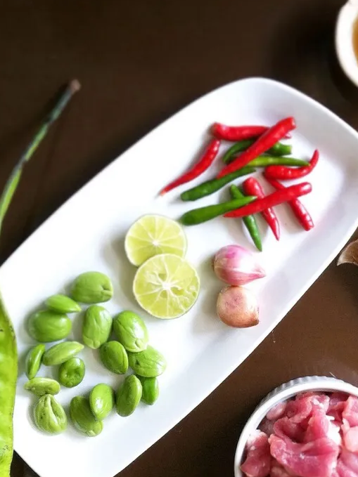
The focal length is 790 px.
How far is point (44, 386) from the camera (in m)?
0.477
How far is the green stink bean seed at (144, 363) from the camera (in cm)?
48.2
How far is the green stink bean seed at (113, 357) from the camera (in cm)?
47.8
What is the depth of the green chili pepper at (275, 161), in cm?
48.2
